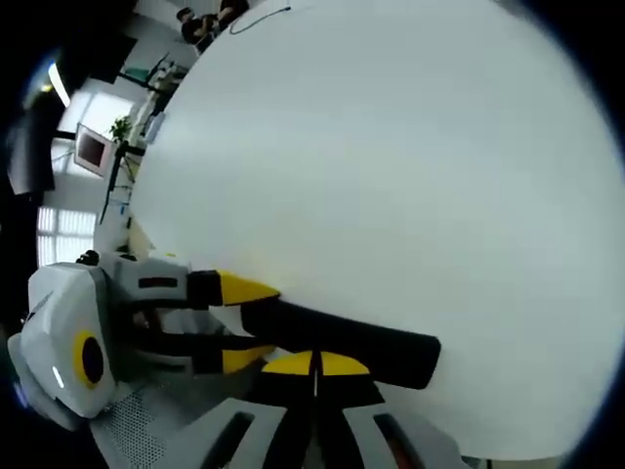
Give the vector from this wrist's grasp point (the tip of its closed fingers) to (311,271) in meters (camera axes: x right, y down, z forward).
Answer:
(-0.013, -0.041, 0.028)

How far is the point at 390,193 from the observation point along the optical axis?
0.131 m

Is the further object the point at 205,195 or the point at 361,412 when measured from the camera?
the point at 205,195

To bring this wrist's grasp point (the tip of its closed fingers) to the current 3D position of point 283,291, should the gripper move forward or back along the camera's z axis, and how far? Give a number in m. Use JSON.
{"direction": "forward", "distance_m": 0.037}

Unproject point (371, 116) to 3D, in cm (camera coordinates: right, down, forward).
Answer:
(4.8, -11.0, 13.7)

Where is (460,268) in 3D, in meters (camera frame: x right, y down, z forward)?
(0.093, 0.010, 0.106)

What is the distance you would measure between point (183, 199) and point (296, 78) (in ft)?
0.760

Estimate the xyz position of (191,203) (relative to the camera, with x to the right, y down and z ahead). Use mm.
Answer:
(-167, -66, 245)

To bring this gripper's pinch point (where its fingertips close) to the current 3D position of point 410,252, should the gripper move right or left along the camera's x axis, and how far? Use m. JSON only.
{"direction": "right", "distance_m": 0.051}

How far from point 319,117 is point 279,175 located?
0.066 m

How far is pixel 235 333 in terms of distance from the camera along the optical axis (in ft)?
0.617

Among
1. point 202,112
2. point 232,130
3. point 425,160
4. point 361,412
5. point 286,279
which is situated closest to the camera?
point 361,412

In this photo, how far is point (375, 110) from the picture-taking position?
13.6 cm

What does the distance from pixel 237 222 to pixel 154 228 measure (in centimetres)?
26.5

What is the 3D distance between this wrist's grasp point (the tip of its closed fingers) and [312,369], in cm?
4.6

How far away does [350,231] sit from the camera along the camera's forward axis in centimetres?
14.3

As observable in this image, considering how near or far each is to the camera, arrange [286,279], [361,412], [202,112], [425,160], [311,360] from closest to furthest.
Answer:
[361,412]
[311,360]
[425,160]
[286,279]
[202,112]

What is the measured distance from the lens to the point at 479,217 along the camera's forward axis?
0.100 m

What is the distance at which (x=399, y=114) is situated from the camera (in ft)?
0.415

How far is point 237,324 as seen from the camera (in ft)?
0.609

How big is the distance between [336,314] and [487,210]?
12.9 centimetres

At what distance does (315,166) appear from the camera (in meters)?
0.159

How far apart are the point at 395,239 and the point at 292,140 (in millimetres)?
128

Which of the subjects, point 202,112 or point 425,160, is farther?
point 202,112

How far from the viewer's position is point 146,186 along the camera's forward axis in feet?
1.282

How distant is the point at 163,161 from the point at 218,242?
1.083ft
